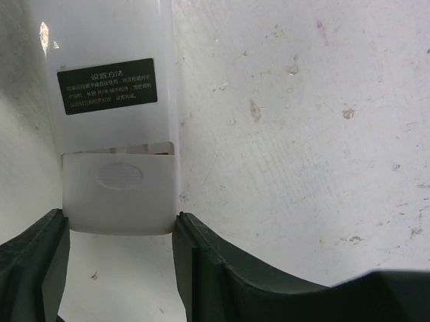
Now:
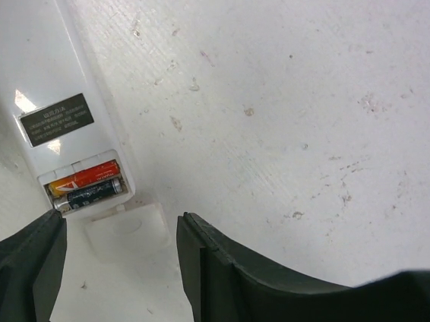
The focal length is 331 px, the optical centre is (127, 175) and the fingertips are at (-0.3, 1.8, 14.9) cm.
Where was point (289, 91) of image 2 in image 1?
[407, 97]
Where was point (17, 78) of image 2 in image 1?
[65, 14]
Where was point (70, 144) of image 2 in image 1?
[117, 123]
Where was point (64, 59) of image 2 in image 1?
[139, 1]
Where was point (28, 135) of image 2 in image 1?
[63, 97]
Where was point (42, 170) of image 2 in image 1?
[70, 147]
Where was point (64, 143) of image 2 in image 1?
[110, 119]
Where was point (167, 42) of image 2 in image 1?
out of view
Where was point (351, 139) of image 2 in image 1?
out of view
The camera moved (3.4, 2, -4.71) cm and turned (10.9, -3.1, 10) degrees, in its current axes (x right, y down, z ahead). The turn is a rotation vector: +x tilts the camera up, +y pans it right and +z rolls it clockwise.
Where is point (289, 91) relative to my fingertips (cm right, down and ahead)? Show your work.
Same point in image 1: (407, 97)
Lens distortion: small
Corrected for the turn = (407, 97) rotated by (-10.9, 3.1, -10) degrees = (414, 110)
Disparity in x = 414 - 289 = 125 px
Pixels from centre = 414 - 127 = 287 px
Depth = (focal length · move right - pixels from centre · move ahead) / disparity = (331 · 3.4 - 287 · (-4.71)) / 125 = (1125.4 - (-1351.77)) / 125 = 2477.17 / 125 = 19.8 cm
Right of the camera = (x - centre x) · depth / focal length = (289 - 127) · 19.8 / 331 = 9.7 cm
Down from the camera = (y - centre y) · depth / focal length = (91 - 175) · 19.8 / 331 = -5.0 cm
Offset = (right, down, depth) - fingertips = (9.7, -5.0, 19.8) - (-0.3, 1.8, 14.9) = (10.0, -6.8, 4.9) cm
Would the fingertips close on that exact spot? no
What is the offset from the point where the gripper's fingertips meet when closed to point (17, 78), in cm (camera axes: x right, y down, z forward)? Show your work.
Same point in image 1: (65, 14)
Lens distortion: small
Corrected for the turn = (65, 14) rotated by (-10.9, 3.1, -10) degrees = (67, 97)
Disparity in x = 67 - 17 = 50 px
Pixels from centre = 67 - 127 = -60 px
Depth = (focal length · move right - pixels from centre · move ahead) / disparity = (331 · 3.4 - (-60) · (-4.71)) / 50 = (1125.4 - 282.6) / 50 = 842.8 / 50 = 16.9 cm
Right of the camera = (x - centre x) · depth / focal length = (17 - 127) · 16.9 / 331 = -5.6 cm
Down from the camera = (y - centre y) · depth / focal length = (78 - 175) · 16.9 / 331 = -5.0 cm
Offset = (right, down, depth) - fingertips = (-5.6, -5.0, 16.9) - (-0.3, 1.8, 14.9) = (-5.3, -6.8, 2.0) cm
Would the fingertips close on that exact spot? no
